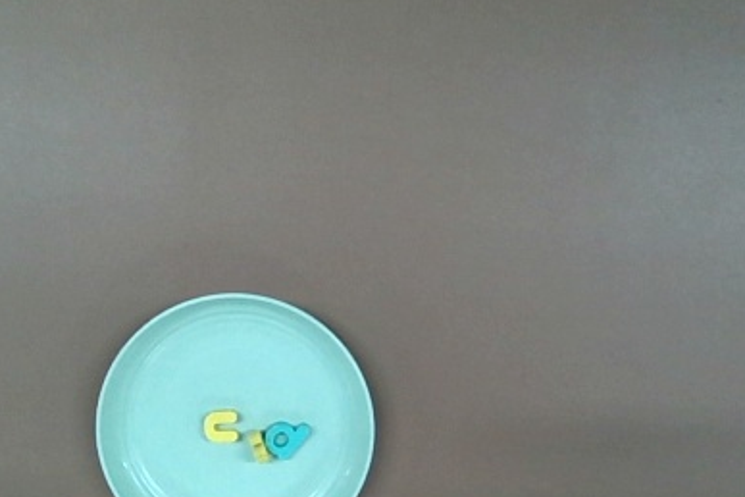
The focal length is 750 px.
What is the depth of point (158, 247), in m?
0.54
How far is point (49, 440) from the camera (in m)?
0.56
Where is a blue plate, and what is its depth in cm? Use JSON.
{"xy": [245, 353], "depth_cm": 54.3}
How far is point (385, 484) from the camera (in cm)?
56.0
